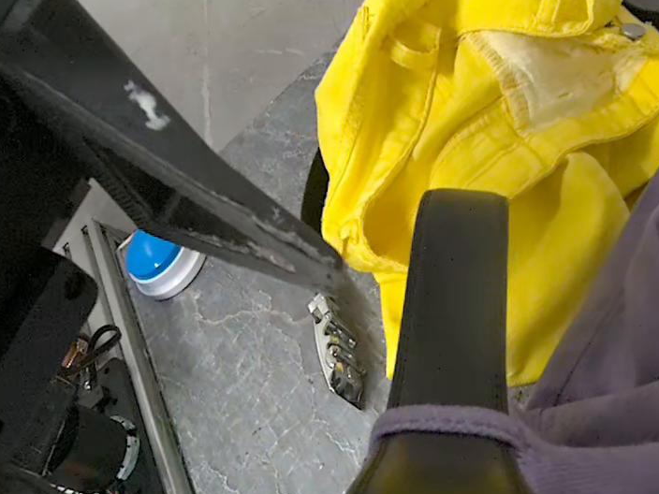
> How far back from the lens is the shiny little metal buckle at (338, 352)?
about 45.8 centimetres
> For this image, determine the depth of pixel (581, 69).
about 42.5 centimetres
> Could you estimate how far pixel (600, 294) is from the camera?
about 36.3 centimetres
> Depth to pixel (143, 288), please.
about 64.6 centimetres
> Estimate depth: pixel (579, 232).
about 38.0 centimetres
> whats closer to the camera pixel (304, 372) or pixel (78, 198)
pixel (78, 198)
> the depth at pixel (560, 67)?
about 42.2 centimetres
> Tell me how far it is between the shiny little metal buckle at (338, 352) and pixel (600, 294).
about 18.9 centimetres
